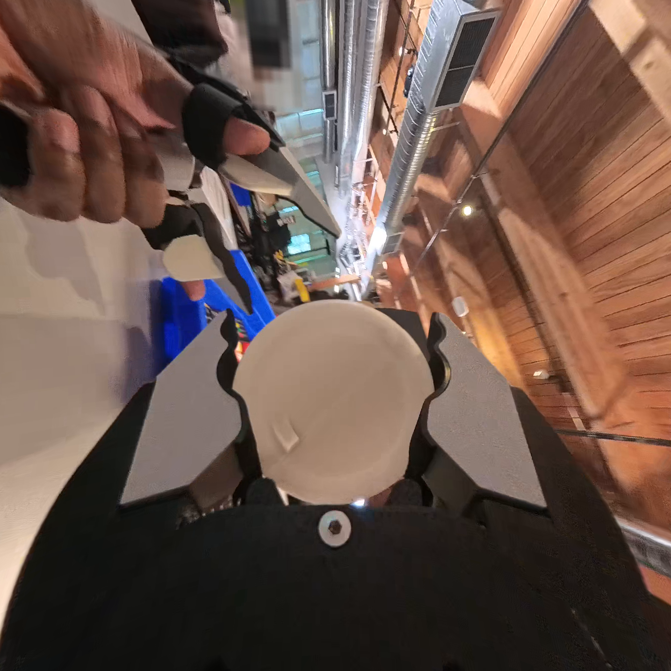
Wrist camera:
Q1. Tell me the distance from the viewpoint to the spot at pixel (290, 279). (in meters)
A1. 4.273 m or so.

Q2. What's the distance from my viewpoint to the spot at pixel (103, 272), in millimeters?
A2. It's about 247 mm away.

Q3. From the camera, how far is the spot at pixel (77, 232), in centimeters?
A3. Estimated at 22.8 cm.

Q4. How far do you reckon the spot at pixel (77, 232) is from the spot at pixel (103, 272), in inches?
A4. 1.3 in or so.

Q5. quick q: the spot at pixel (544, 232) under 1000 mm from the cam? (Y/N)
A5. N

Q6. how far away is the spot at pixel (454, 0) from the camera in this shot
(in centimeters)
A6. Its depth is about 197.2 cm.

